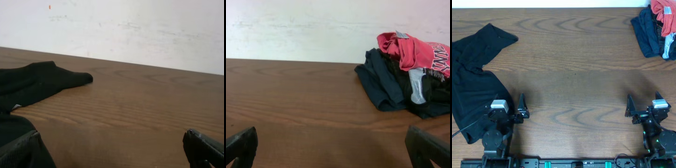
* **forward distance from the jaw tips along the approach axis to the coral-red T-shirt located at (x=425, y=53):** 32 centimetres
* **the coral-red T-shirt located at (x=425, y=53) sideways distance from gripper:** right 24 centimetres
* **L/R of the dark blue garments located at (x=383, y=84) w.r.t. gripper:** right
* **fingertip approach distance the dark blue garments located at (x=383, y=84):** 28 centimetres
